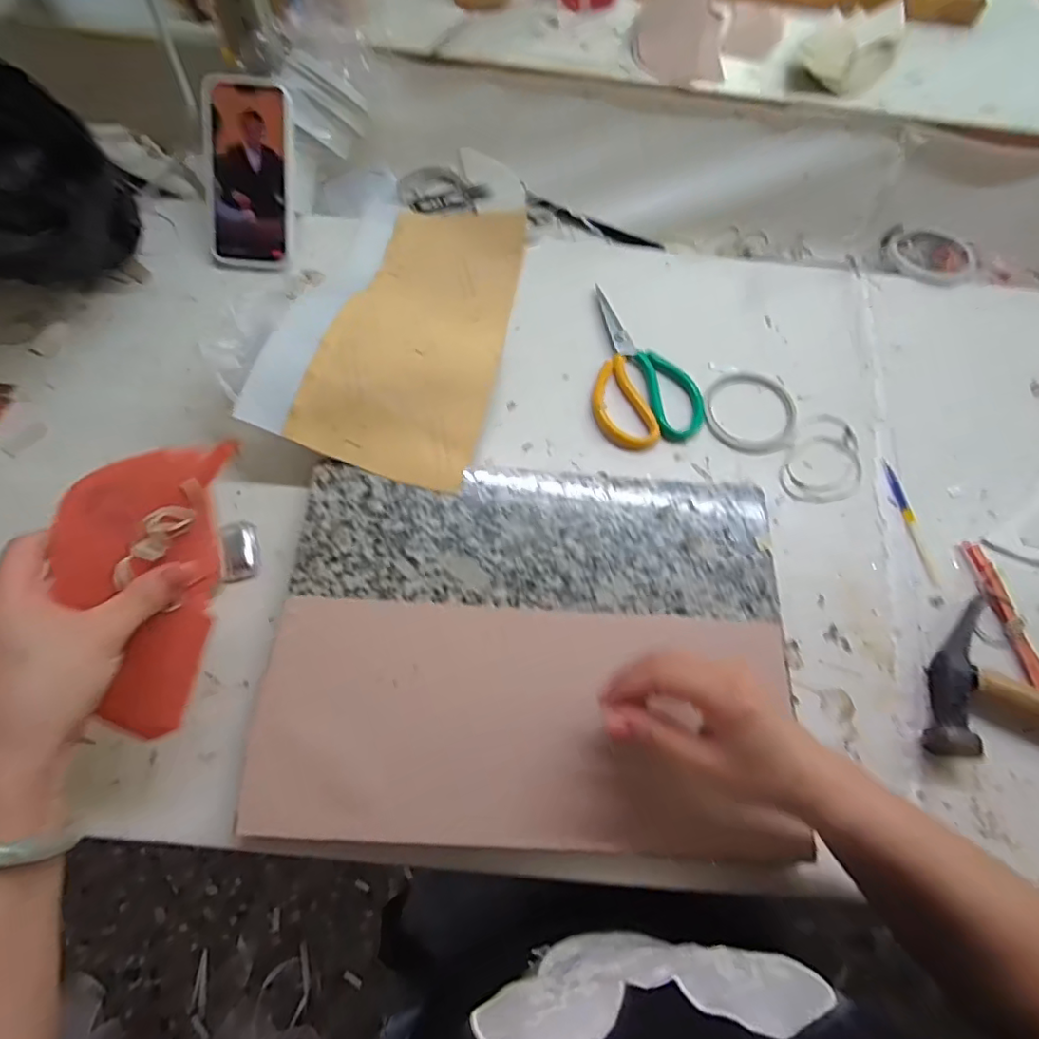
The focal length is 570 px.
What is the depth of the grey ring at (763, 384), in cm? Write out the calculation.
Opposite edges: (705, 412), (797, 412)
Physical span across the line of sight ≈ 8.7 cm
Span in pixels = 797 − 705 = 92 px
Distance = focal length × physical span / span in pixels = 570 × 8.7 / 92 = 53.9 cm
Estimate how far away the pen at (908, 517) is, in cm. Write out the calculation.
Opposite edges: (883, 460), (939, 586)
Physical span across the line of sight ≈ 12.2 cm
Span in pixels = √((939 − 883)² + (586 − 460)²) = 138 px
Distance = focal length × physical span / span in pixels = 570 × 12.2 / 138 = 50.4 cm
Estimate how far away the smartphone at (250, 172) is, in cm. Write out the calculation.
Opposite edges: (243, 74), (251, 269)
Physical span across the line of sight ≈ 19.6 cm
Span in pixels = √((251 − 243)² + (269 − 74)²) = 195 px
Distance = focal length × physical span / span in pixels = 570 × 19.6 / 195 = 57.3 cm
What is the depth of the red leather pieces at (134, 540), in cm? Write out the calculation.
Opposite edges: (161, 449), (132, 736)
Physical span across the line of sight ≈ 17.3 cm
Span in pixels = √((161 − 132)² + (736 − 449)²) = 288 px
Distance = focal length × physical span / span in pixels = 570 × 17.3 / 288 = 34.2 cm
